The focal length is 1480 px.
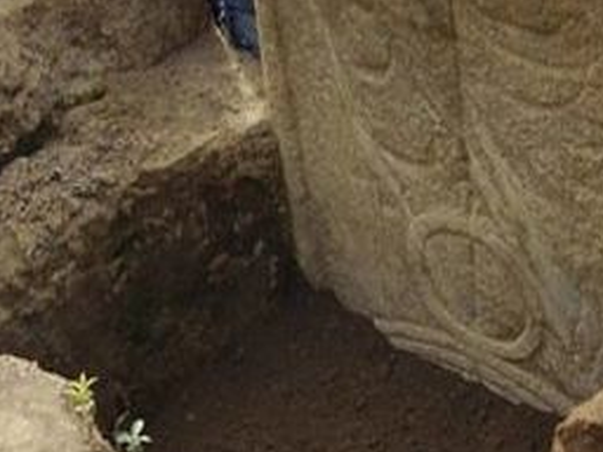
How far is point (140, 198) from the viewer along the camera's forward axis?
534cm

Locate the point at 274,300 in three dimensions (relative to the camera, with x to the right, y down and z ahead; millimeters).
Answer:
(-104, 288, 5770)

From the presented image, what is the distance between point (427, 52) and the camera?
4.47 meters

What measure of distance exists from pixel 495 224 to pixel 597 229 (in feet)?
1.44

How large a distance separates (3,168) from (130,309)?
67 centimetres

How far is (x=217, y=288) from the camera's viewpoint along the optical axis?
5.62 metres

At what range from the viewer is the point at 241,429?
17.6 ft

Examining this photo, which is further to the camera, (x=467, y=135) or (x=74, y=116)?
(x=74, y=116)

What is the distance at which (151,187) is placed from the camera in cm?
534

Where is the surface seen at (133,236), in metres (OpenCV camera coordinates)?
(-0.60, 0.04, 5.38)

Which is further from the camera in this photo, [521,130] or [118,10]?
[118,10]

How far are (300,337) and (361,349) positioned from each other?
28cm

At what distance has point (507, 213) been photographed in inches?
181

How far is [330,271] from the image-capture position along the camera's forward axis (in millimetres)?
5569

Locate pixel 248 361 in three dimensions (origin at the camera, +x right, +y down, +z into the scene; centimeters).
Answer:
(-20, 51, 566)

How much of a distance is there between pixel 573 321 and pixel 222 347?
1585mm

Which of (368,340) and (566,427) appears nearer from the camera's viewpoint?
(566,427)

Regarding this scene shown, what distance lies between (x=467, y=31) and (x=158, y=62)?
1907mm

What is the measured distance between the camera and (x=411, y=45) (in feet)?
14.8

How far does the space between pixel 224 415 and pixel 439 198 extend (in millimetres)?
1246

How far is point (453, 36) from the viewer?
436cm
